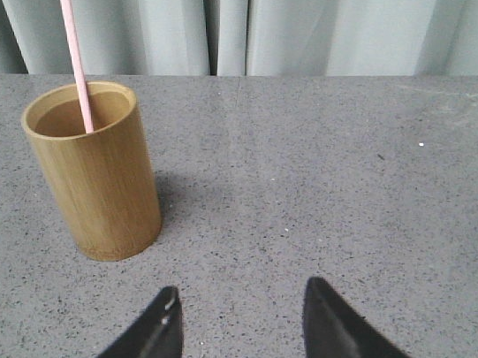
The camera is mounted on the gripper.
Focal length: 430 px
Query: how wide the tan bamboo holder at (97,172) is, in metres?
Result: ~0.076 m
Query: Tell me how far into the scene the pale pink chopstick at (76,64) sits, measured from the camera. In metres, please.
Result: ~0.334 m
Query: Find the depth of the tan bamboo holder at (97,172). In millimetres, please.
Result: ~308 mm
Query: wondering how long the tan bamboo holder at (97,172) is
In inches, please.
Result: ~5.8 in
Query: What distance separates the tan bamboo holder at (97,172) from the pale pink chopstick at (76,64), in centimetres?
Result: ~9.0 cm
